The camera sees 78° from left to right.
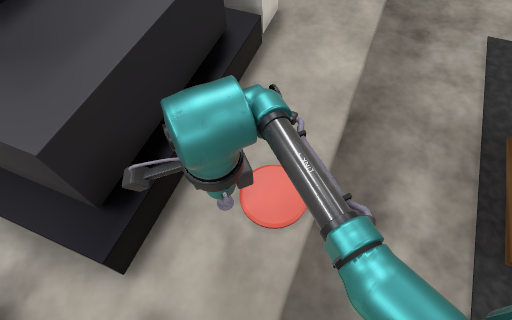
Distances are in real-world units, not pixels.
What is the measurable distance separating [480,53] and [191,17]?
2.226m

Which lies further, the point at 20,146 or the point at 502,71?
the point at 502,71

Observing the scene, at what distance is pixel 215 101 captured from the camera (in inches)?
10.50

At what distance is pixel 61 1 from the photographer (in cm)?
45.4

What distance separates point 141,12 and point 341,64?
0.410 meters

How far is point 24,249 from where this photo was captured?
0.481 m

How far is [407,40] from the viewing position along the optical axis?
2117mm

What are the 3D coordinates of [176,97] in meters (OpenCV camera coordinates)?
(-0.069, -0.054, 0.272)

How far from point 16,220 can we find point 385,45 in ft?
7.277

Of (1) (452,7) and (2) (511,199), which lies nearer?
(2) (511,199)

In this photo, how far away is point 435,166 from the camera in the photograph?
1615 millimetres

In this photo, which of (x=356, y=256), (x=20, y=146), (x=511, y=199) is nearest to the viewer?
(x=356, y=256)

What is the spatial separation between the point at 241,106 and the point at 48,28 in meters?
0.333

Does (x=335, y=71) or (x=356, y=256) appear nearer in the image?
(x=356, y=256)

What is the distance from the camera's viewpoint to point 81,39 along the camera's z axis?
0.408 meters

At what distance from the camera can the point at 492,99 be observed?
181.4 cm

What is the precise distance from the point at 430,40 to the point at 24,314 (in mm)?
2460

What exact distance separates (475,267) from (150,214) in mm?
1450

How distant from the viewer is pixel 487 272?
133.2 cm

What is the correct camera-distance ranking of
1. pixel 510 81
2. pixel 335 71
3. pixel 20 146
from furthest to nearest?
pixel 510 81
pixel 335 71
pixel 20 146

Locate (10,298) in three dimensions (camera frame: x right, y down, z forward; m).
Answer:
(-0.348, 0.196, 0.445)

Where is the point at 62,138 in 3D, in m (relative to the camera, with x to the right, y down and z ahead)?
(-0.209, -0.023, 0.340)

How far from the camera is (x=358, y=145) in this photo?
1.697m
